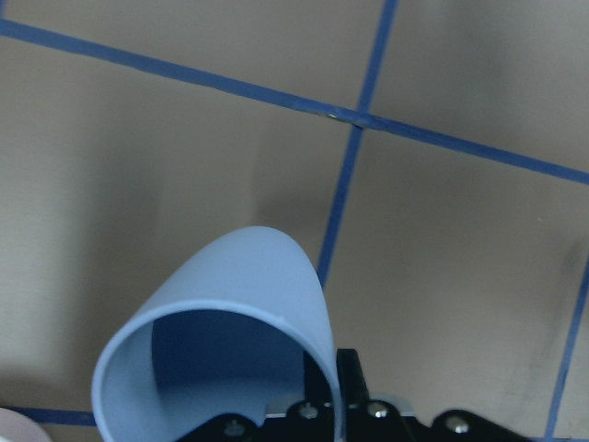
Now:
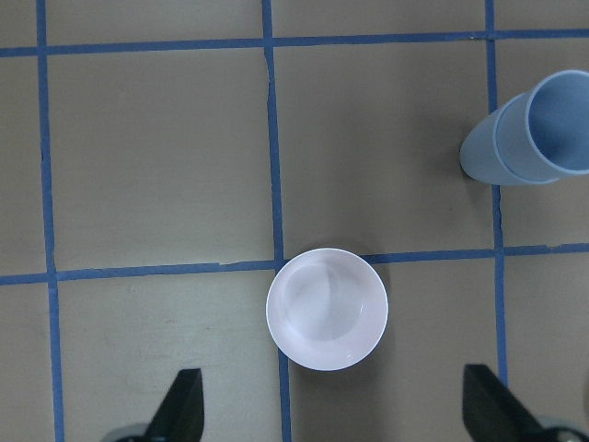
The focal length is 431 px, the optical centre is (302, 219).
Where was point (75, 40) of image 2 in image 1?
out of view
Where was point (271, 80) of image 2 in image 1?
out of view
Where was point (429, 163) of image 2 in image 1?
hidden
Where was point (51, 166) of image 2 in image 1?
out of view
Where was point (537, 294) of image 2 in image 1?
out of view
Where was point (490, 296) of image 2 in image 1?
out of view
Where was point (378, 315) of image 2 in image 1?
out of view
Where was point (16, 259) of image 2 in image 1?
out of view
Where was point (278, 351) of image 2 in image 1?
out of view
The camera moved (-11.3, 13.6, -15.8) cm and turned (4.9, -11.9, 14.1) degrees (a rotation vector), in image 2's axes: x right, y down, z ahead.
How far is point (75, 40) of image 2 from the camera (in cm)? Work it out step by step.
Match in image 1: out of view, so can't triangulate
Estimated depth ~ 44.7 cm
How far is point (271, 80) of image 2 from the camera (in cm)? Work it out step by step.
Match in image 1: out of view, so can't triangulate
Estimated depth ~ 45.5 cm
